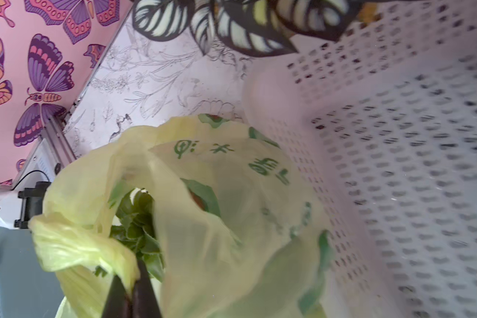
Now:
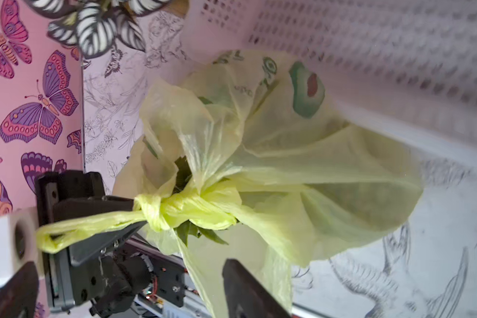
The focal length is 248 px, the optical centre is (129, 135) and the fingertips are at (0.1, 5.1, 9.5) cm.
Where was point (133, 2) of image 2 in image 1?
[223, 19]
